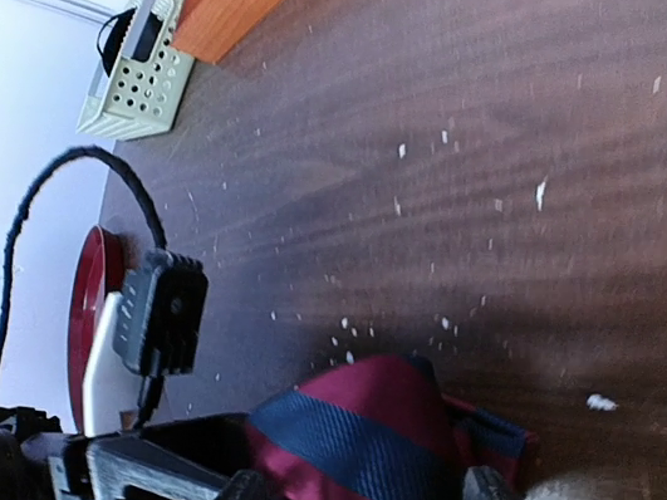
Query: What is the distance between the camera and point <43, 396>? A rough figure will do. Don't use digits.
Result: Sixty-one centimetres
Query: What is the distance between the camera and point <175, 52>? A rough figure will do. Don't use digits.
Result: Forty centimetres
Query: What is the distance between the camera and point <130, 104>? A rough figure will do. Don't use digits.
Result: Thirty-eight centimetres
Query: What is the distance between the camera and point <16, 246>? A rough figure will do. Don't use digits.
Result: Sixty centimetres
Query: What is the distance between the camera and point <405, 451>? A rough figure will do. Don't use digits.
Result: Ten centimetres
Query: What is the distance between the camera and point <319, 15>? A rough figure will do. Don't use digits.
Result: Twenty-five centimetres
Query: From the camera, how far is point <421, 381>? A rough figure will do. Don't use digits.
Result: Twelve centimetres
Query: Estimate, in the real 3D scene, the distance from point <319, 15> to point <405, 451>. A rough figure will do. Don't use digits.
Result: Twenty-five centimetres
